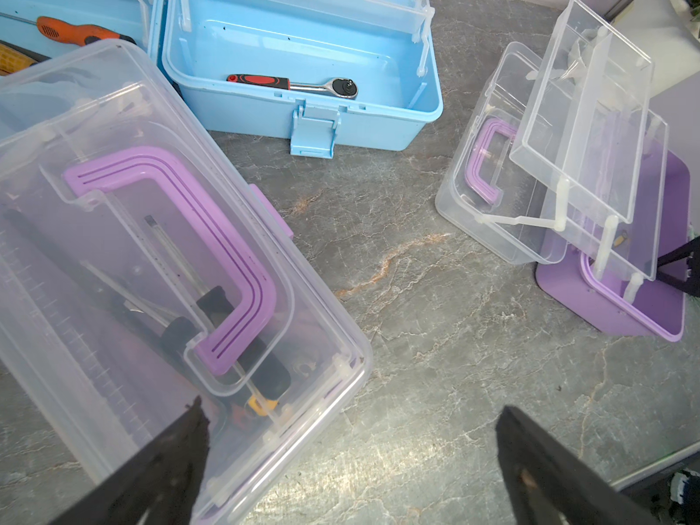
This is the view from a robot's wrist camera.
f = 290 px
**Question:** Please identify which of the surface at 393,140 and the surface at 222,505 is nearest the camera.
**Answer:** the surface at 222,505

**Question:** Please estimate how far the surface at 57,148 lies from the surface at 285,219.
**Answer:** 0.181 m

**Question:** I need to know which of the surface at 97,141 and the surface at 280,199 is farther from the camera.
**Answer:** the surface at 280,199

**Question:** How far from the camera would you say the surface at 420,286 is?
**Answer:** 0.346 m

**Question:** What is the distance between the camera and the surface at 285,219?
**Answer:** 0.315 m

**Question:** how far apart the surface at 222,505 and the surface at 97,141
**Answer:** 0.204 m

